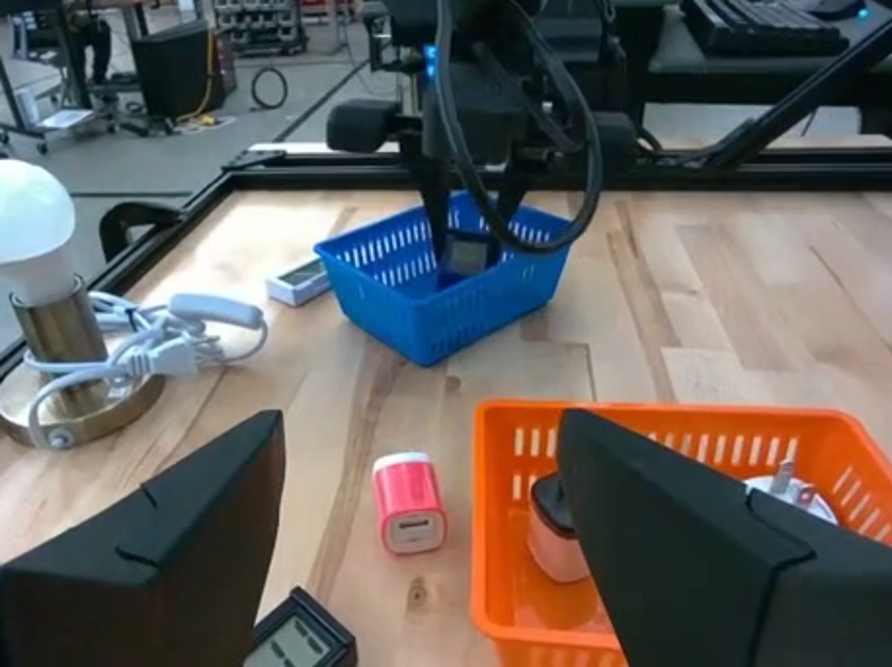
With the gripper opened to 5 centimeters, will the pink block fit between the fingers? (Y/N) Y
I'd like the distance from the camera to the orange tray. 25.9 centimeters
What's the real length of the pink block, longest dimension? 4.4 centimeters
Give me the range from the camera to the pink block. 26.9 centimeters
